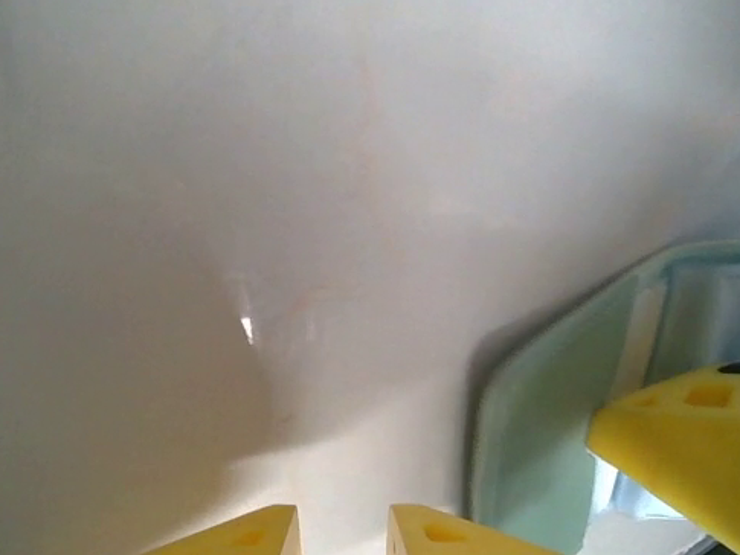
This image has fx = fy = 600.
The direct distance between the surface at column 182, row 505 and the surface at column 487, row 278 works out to 2.7 in.
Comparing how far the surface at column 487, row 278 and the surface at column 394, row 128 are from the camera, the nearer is the surface at column 394, row 128.
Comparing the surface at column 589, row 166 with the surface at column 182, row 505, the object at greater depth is the surface at column 589, row 166.
